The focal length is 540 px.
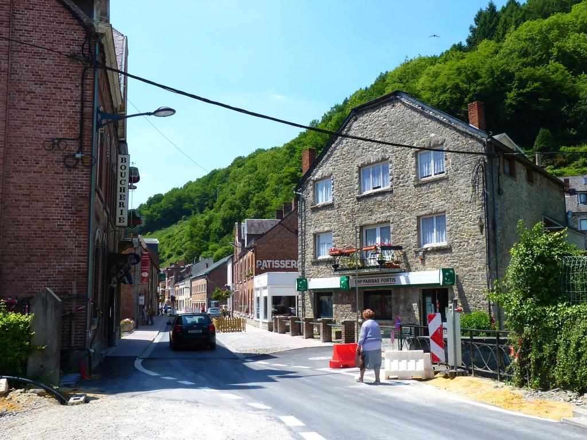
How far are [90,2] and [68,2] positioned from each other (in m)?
1.30

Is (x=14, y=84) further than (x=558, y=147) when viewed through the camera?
No

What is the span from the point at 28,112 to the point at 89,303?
16.9 ft

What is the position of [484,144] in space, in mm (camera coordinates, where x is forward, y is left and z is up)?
(20938, -7393, 2915)

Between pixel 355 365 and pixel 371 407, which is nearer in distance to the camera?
pixel 371 407

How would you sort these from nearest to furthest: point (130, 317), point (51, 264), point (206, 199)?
point (51, 264), point (130, 317), point (206, 199)

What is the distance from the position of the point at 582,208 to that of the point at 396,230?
148 ft

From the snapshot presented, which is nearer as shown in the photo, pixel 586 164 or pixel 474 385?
pixel 474 385

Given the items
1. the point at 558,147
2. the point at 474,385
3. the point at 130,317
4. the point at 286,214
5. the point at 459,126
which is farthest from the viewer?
the point at 558,147

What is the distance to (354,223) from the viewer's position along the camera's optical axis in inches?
1040

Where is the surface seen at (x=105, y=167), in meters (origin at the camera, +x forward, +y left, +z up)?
(18.61, 6.45, 1.80)

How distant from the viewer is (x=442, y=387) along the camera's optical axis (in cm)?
1142

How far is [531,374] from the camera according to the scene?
33.2ft

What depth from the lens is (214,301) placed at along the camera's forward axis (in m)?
73.1

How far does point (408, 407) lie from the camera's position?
9047 millimetres

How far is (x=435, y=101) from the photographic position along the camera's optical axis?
58.1 m

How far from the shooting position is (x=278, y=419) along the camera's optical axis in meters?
7.84

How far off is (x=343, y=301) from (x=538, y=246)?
1698cm

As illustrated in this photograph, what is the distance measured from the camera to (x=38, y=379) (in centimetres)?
1034

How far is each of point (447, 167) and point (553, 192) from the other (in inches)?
339

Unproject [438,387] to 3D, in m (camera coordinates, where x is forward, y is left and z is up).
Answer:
(11.46, -3.06, -3.54)

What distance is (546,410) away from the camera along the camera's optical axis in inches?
341

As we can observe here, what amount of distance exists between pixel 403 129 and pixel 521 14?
64.3 metres
